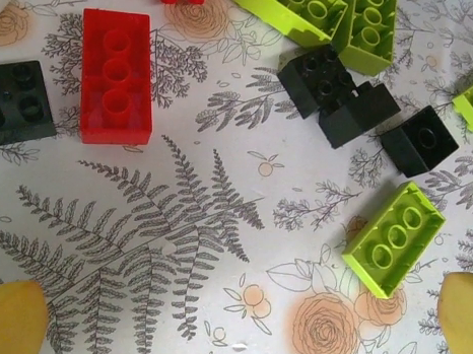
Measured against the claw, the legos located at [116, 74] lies left.
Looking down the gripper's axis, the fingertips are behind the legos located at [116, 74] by 117 millimetres.
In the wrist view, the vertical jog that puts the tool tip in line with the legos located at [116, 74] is 23 millimetres up.
